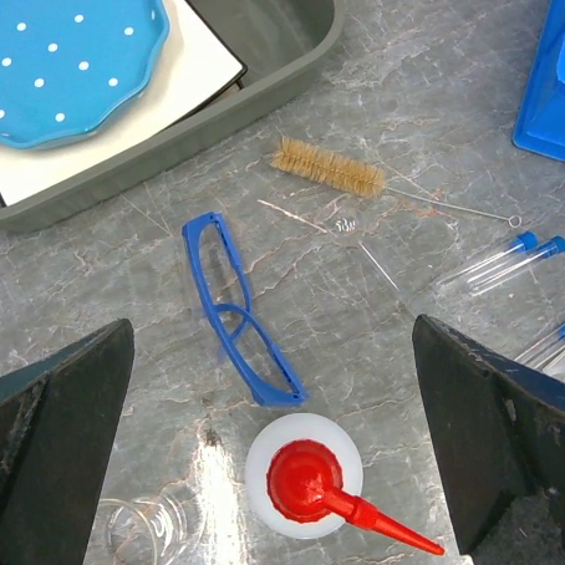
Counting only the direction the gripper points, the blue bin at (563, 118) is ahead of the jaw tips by 9 inches.
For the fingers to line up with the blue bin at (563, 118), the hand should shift 8 inches right.
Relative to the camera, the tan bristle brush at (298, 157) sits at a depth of 15 inches.
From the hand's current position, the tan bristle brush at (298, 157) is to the right.
